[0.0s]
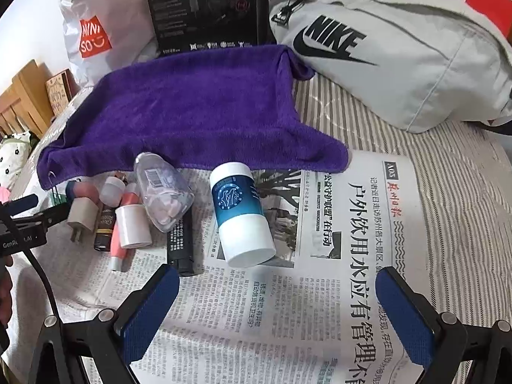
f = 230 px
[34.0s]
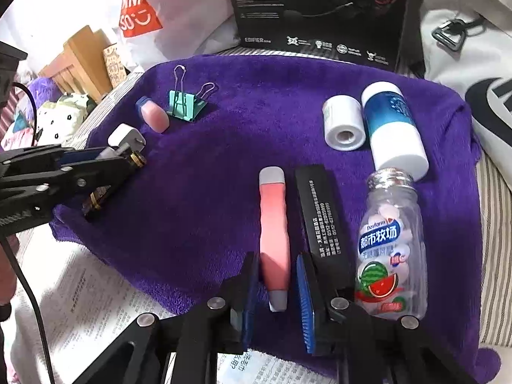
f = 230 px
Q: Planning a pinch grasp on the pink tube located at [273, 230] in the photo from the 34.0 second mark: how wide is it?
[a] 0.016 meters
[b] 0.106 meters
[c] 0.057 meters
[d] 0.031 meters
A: a
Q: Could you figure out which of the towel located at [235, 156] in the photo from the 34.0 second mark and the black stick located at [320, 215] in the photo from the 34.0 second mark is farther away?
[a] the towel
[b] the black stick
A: a
